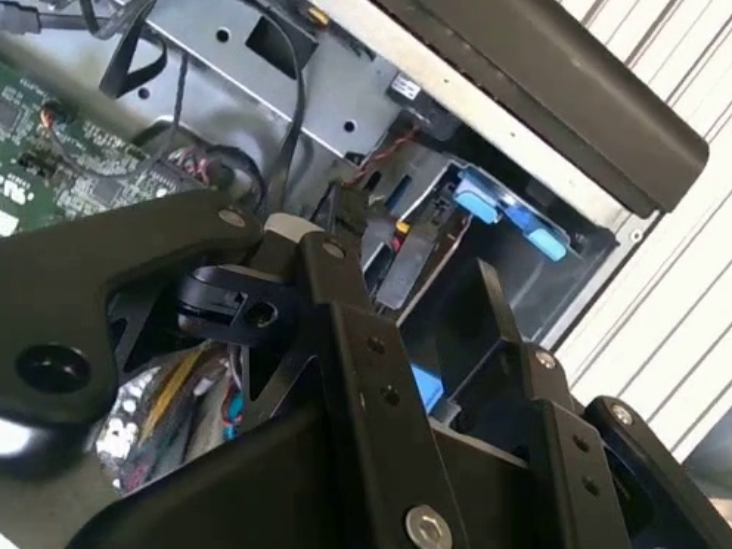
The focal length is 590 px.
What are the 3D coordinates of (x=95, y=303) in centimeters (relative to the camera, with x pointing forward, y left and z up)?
(7.5, 3.5, -0.4)

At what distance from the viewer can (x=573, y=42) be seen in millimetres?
183

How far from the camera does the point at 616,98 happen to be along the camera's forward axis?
0.618 ft

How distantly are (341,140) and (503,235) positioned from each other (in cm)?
9.6

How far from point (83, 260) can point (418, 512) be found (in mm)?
56

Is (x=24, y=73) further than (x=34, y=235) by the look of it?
Yes

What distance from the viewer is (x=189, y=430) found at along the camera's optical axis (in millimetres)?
310

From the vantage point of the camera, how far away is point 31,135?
30.6 cm

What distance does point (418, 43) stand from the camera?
175 mm

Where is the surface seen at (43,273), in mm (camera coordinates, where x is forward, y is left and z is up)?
(76, 41, 0)

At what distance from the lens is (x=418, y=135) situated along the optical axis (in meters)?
0.250

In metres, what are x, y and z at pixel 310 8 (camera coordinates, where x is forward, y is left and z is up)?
(0.215, 0.020, 0.098)

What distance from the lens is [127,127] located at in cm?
32.0

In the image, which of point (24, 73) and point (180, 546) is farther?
point (24, 73)

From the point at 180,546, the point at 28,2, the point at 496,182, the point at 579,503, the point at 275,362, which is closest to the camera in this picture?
the point at 180,546

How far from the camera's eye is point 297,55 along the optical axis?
234 mm

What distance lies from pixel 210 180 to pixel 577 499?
0.282 meters

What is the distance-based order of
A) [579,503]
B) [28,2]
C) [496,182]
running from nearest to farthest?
[579,503] → [496,182] → [28,2]

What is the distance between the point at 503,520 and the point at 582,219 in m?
0.150

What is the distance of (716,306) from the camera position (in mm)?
420

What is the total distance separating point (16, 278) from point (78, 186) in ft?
0.891

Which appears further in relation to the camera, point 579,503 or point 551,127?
point 551,127

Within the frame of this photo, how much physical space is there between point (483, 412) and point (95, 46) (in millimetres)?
288
